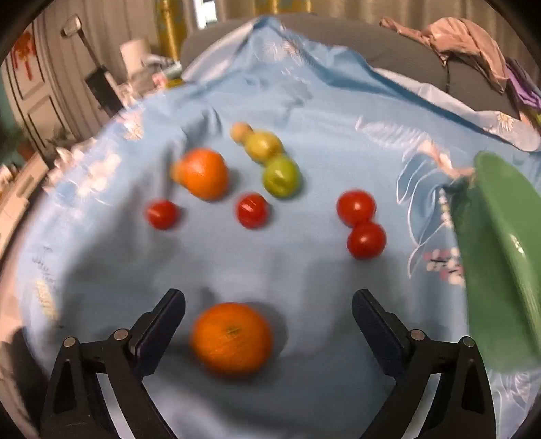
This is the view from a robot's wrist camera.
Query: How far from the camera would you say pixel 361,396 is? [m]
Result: It's 0.079 m away.
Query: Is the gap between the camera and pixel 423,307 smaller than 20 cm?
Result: yes
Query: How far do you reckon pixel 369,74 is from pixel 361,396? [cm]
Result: They're about 54.0 cm apart.
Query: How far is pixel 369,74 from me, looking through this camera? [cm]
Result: The camera is 35.5 cm from pixel 369,74.
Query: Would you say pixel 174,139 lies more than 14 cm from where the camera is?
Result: yes
